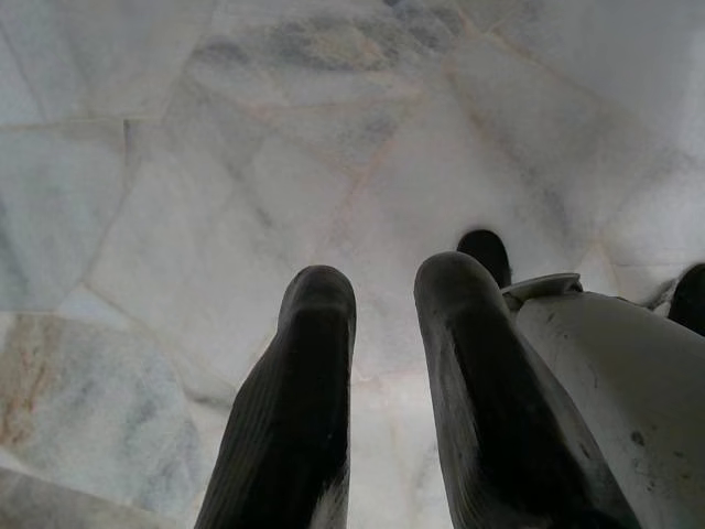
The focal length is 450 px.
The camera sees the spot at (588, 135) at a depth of 0.59 m.
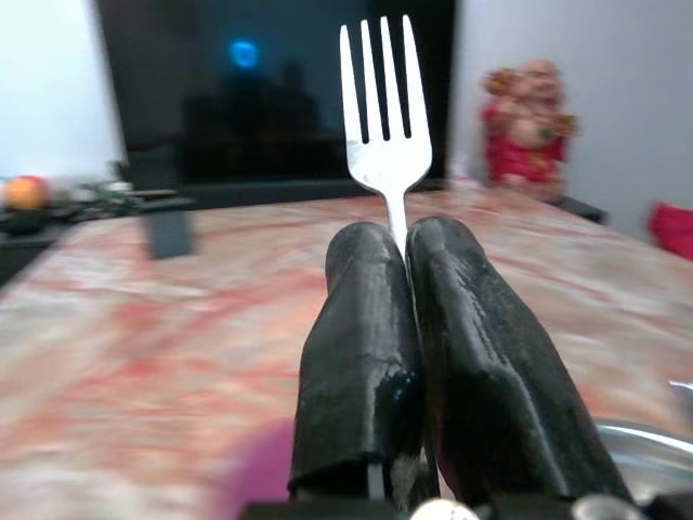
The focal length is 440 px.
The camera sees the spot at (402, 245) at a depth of 0.11 m.
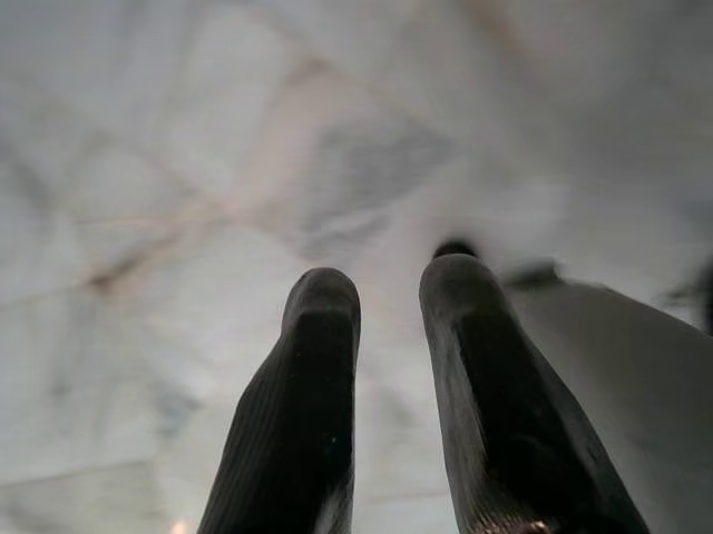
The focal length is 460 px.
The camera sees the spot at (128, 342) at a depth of 0.81 m.
